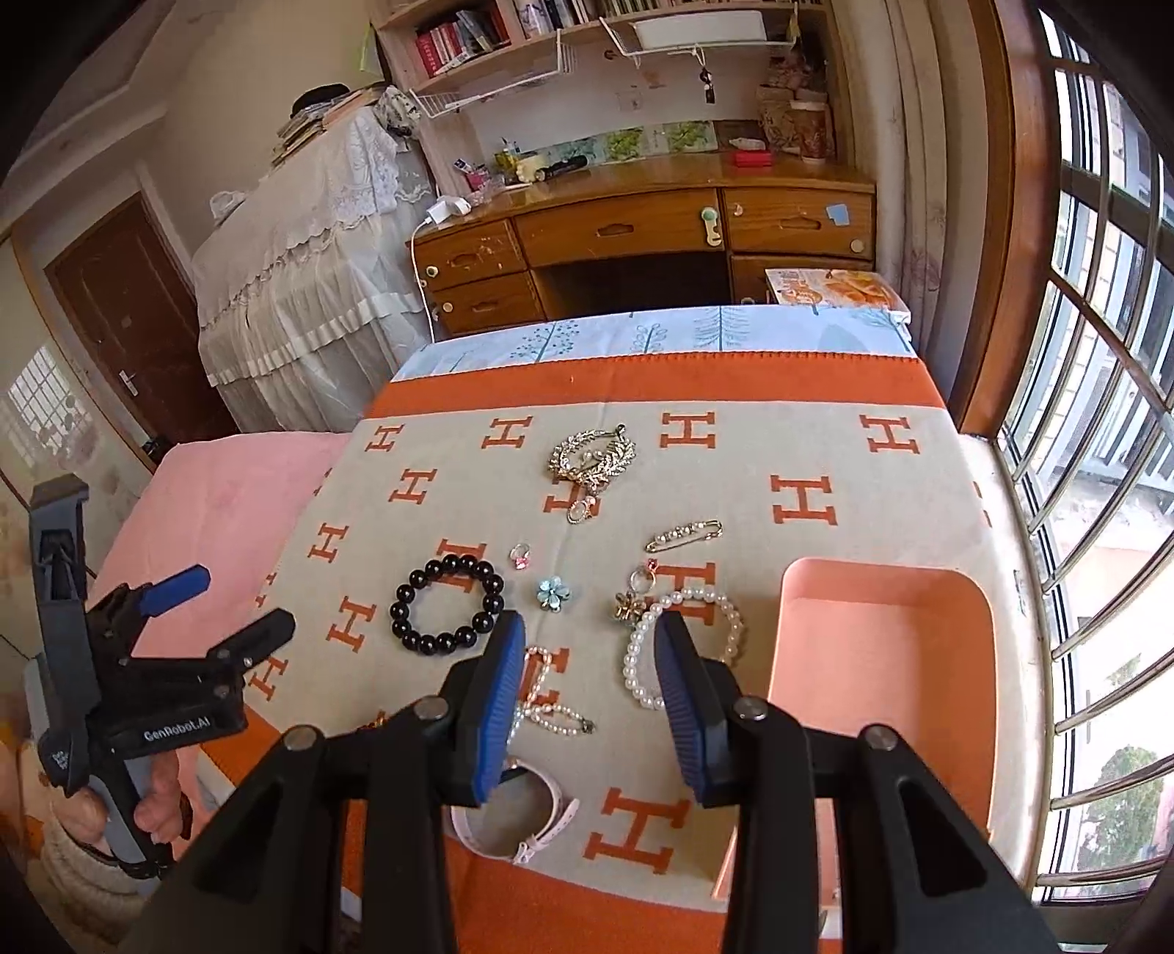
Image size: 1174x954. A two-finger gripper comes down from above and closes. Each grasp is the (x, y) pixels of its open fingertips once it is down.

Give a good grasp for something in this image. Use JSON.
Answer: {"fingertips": [[531, 615], [581, 580]]}

